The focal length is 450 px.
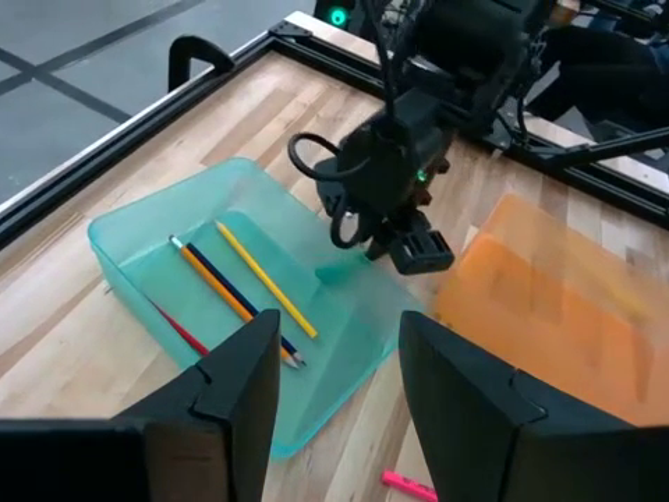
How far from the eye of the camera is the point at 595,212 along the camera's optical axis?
721 millimetres

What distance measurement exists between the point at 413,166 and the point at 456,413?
28.0cm

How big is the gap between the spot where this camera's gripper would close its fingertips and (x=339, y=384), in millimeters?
323

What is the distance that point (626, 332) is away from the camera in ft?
1.840

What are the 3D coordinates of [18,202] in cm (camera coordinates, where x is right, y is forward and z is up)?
(-31.2, 42.5, 4.8)

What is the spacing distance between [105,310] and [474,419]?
1.310 ft

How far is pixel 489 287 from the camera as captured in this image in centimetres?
54.8

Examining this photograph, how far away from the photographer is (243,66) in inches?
27.99

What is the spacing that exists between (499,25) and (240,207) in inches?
12.39

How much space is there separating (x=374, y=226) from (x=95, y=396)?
0.889 feet

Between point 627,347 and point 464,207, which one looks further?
point 464,207

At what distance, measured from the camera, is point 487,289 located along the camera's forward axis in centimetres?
54.4

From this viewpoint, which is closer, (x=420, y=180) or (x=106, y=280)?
(x=420, y=180)

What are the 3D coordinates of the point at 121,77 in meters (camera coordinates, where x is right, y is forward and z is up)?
(-0.988, 2.033, 0.807)

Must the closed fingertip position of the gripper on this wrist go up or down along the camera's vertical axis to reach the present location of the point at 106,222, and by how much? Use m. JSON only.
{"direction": "up", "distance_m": 0.045}

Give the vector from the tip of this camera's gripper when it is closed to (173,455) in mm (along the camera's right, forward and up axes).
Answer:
(-18, -71, 2)

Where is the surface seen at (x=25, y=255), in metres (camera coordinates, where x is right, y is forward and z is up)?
(-0.292, 0.407, -0.005)

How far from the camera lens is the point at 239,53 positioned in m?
0.715

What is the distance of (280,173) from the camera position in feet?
1.897

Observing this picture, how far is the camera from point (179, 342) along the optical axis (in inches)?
14.00

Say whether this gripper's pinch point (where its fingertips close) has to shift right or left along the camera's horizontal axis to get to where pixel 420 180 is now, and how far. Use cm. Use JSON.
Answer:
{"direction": "right", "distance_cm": 6.4}

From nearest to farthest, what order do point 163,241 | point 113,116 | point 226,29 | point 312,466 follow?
point 312,466
point 163,241
point 113,116
point 226,29

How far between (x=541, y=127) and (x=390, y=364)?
0.592m

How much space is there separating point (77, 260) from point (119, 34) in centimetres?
232.2

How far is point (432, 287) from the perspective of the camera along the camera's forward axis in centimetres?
52.4

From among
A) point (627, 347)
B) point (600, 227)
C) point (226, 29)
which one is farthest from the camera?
point (226, 29)

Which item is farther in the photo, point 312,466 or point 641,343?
point 641,343
